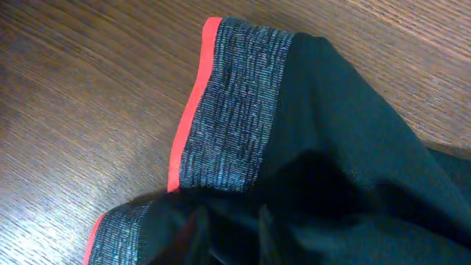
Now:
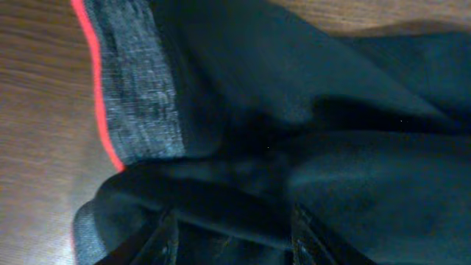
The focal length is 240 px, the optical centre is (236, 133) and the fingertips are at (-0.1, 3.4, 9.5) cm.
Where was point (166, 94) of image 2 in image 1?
[259, 140]
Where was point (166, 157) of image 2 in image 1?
[227, 194]
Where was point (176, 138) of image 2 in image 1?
[250, 182]
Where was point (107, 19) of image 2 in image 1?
[233, 57]
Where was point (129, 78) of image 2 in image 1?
[229, 112]
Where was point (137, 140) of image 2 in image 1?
[209, 170]
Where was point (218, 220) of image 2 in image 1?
out of view
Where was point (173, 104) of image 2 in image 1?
[261, 151]
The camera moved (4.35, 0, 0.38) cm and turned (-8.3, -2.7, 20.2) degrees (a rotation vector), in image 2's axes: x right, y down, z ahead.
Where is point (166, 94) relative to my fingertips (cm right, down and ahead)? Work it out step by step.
In image 1: (259, 140)
Lens distortion: small
Without the rotation = (259, 140) rotated by (8.3, 2.7, -20.2) degrees = (265, 95)
Disparity in x = 265 - 166 = 99 px
Pixels from centre = 265 - 236 = 29 px
Depth = (focal length * move right - pixels from centre * move ahead) / disparity = (240 * 4.35 - 29 * 0.38) / 99 = (1044 - 11.02) / 99 = 1032.98 / 99 = 10.4 cm
Right of the camera = (x - centre x) * depth / focal length = (166 - 236) * 10.4 / 240 = -3.0 cm
Down from the camera = (y - centre y) * depth / focal length = (94 - 133) * 10.4 / 240 = -1.7 cm
From the fingertips = (right, down, depth) - fingertips = (-3.0, -1.7, 10.4) - (-0.1, 3.4, 9.5) = (-2.9, -5.1, 0.9) cm
Is that point where the fingertips would close? no
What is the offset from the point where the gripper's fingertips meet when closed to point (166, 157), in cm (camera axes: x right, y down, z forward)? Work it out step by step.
In image 1: (227, 194)
Lens distortion: small
Without the rotation = (227, 194) rotated by (8.3, 2.7, -20.2) degrees = (253, 156)
Disparity in x = 253 - 166 = 87 px
Pixels from centre = 253 - 236 = 17 px
Depth = (focal length * move right - pixels from centre * move ahead) / disparity = (240 * 4.35 - 17 * 0.38) / 87 = (1044 - 6.46) / 87 = 1037.54 / 87 = 11.9 cm
Right of the camera = (x - centre x) * depth / focal length = (166 - 236) * 11.9 / 240 = -3.5 cm
Down from the camera = (y - centre y) * depth / focal length = (157 - 133) * 11.9 / 240 = 1.2 cm
From the fingertips = (right, down, depth) - fingertips = (-3.5, 1.2, 11.9) - (-0.1, 3.4, 9.5) = (-3.4, -2.2, 2.4) cm
Is that point where the fingertips would close? no
